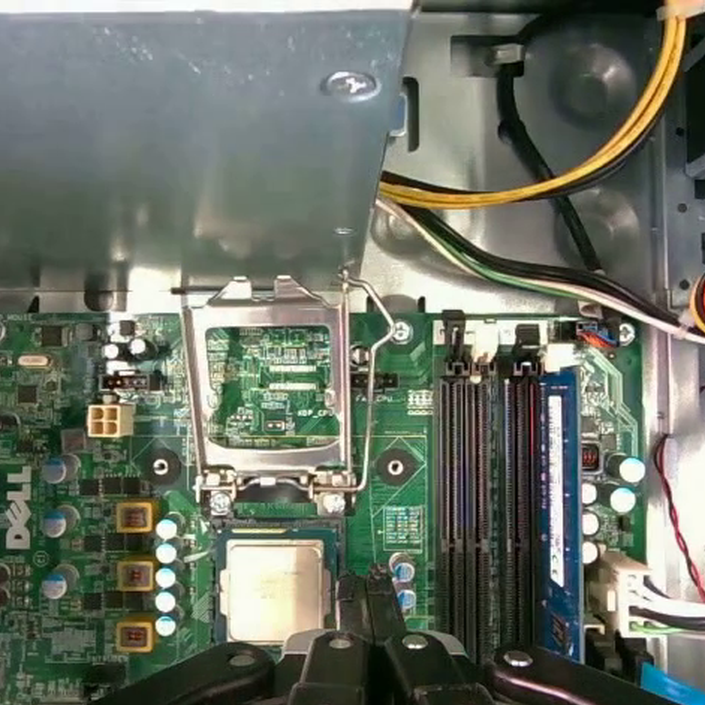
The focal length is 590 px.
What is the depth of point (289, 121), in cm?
7.4
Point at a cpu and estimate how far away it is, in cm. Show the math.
Location: (276, 588)
Endpoints: (276, 539), (276, 642)
Size in the image = 642 - 539 = 103 px
Actual size ≈ 3.2 cm
Depth = focal length · actual size / size in the image = 590 · 3.2 / 103 = 18.3 cm
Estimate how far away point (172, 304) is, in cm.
19.6
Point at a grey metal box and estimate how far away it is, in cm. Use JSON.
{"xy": [124, 150], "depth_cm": 8.2}
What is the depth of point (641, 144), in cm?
14.6
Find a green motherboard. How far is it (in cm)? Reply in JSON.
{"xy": [35, 451], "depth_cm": 19.2}
